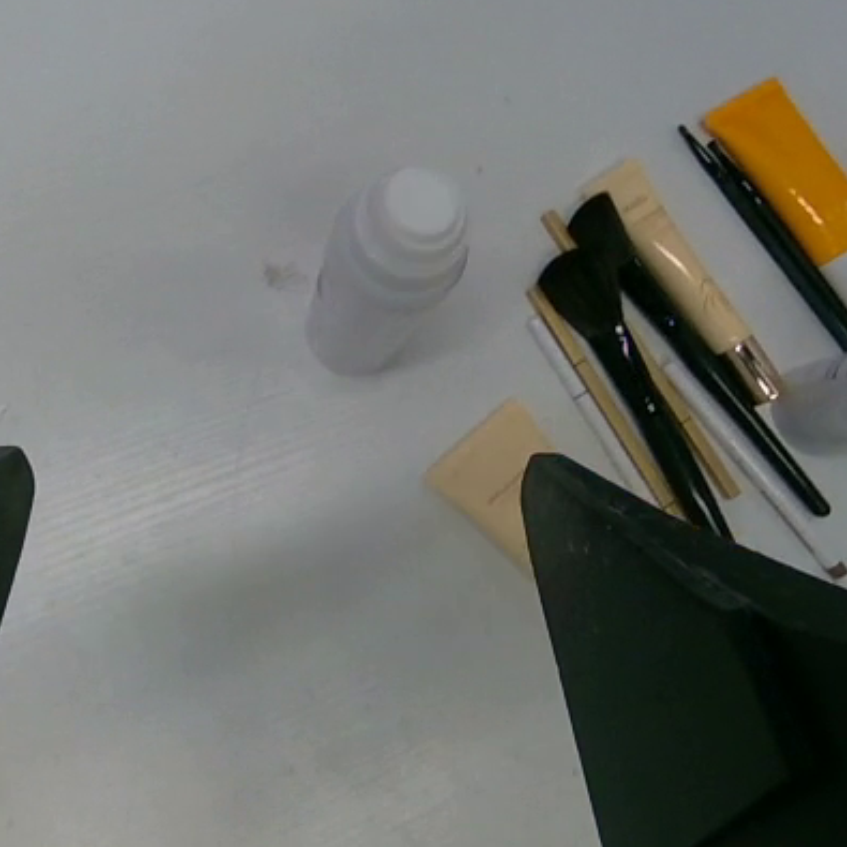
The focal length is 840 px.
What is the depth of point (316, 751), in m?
0.340
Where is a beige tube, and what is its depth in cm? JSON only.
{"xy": [498, 481], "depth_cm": 35.6}
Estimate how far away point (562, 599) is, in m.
0.127
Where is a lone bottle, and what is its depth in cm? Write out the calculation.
Pixel: (387, 273)
Edge pixels: (332, 225), (432, 310)
Span in pixels = √((432 − 332)² + (310 − 225)²) = 131 px
True span ≈ 4.0 cm
Distance from the camera = focal length × true span / span in pixels = 840 × 4.0 / 131 = 25.6 cm
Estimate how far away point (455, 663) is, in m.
0.350
